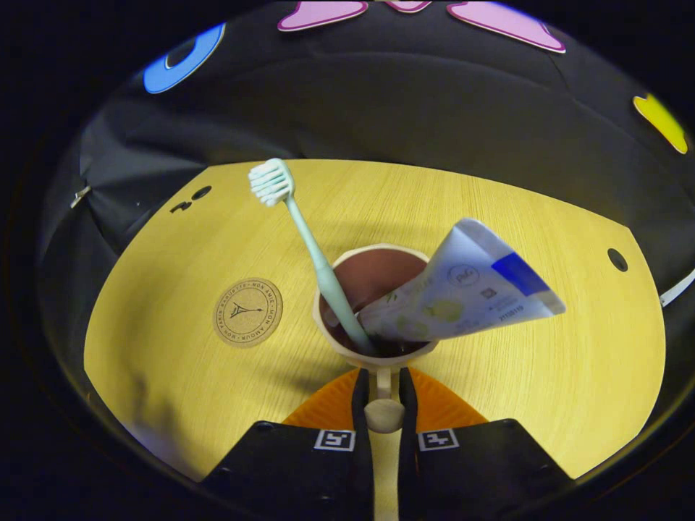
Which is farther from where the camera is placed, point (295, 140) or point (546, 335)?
point (295, 140)

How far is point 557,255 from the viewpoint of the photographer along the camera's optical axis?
0.715ft

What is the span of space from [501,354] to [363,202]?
281 millimetres

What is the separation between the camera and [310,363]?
19.8 cm

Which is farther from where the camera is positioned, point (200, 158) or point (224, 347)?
point (200, 158)

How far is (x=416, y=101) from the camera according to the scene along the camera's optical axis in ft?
0.803

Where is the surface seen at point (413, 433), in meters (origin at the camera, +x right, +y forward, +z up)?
(0.022, 0.064, -0.076)

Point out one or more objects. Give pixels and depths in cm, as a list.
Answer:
- coaster [247, 312]: 24.4 cm
- cup [375, 345]: 15.7 cm

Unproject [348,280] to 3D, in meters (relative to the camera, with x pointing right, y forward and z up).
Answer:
(0.001, 0.173, -0.017)

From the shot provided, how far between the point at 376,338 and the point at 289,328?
109 millimetres

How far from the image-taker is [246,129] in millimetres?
379

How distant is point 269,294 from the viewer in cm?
25.6

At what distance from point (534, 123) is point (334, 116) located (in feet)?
1.020

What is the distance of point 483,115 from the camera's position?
223 mm

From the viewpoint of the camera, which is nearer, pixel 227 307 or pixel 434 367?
pixel 434 367

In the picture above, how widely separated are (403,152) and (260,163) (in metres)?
0.330

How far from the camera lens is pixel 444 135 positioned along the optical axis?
11.28 inches

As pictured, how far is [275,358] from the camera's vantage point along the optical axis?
0.672 feet
